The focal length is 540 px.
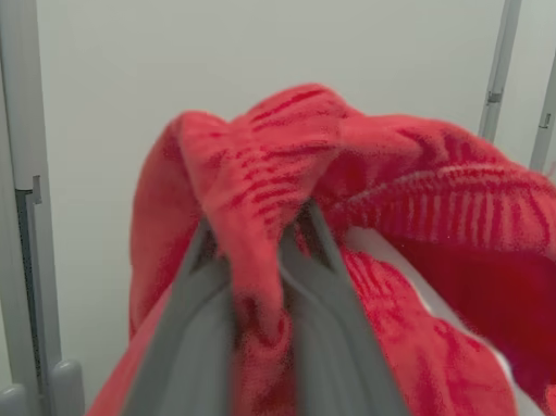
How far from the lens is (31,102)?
0.509 meters

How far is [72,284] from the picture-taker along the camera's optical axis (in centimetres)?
65.1

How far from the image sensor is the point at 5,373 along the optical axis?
63.9 cm

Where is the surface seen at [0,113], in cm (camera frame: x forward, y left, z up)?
(50.2, 26.8, 9.1)

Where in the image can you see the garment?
(363, 267)

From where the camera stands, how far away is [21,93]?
49.8cm

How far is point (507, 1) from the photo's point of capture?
0.983m

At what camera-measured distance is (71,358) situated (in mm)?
692

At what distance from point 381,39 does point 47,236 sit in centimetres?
54.4

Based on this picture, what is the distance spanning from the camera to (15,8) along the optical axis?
453 millimetres

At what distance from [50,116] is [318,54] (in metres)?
0.367

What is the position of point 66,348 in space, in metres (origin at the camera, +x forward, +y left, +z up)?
(0.684, 0.266, -0.176)

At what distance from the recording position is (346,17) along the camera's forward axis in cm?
72.8
